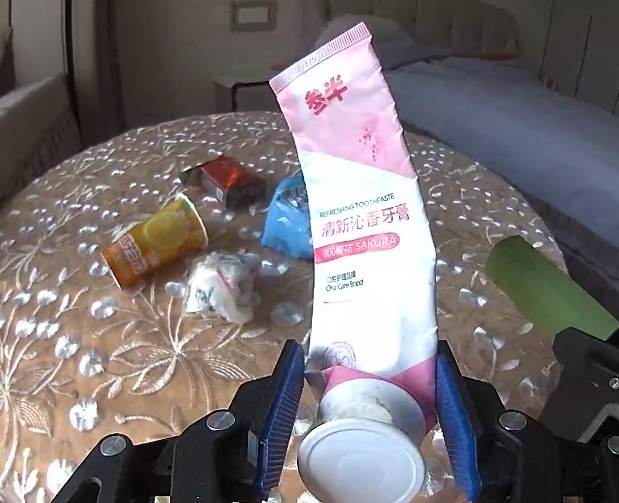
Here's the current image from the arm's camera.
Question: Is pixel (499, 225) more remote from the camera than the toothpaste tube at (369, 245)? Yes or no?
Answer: Yes.

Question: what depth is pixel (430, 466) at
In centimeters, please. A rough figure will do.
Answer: Estimated at 16 cm.

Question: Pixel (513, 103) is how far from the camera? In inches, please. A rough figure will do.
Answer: Looks like 48 in.

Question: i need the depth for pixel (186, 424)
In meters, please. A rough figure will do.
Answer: Around 0.19 m.

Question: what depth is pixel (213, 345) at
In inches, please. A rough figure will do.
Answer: Around 10 in.

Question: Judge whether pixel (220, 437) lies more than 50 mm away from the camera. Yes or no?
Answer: Yes.

